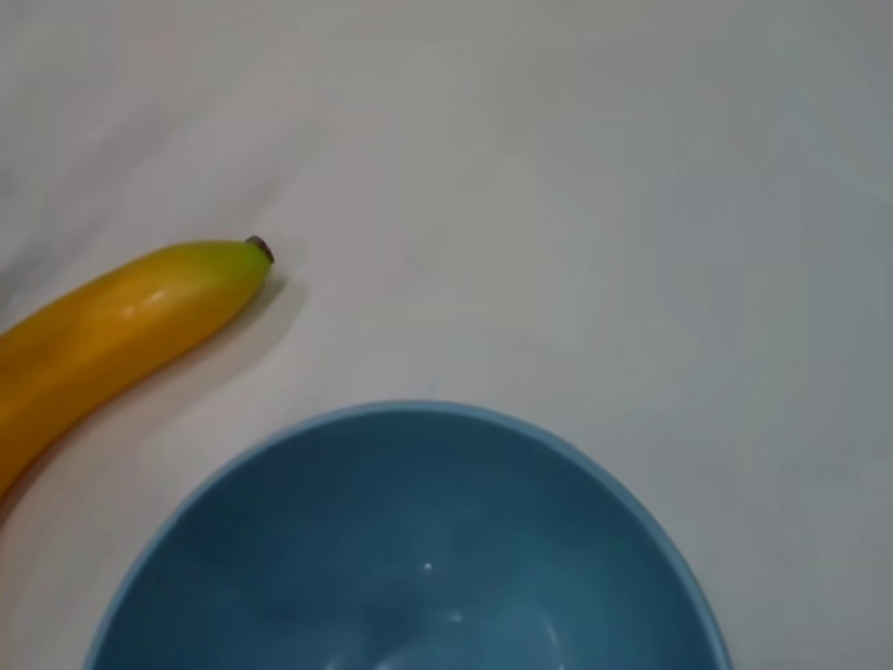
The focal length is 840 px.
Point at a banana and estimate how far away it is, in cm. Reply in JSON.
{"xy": [113, 335], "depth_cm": 31.5}
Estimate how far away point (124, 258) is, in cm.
37.5
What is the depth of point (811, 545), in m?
0.253
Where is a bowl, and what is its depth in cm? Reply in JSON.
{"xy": [417, 559], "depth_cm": 25.2}
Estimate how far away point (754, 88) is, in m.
0.331
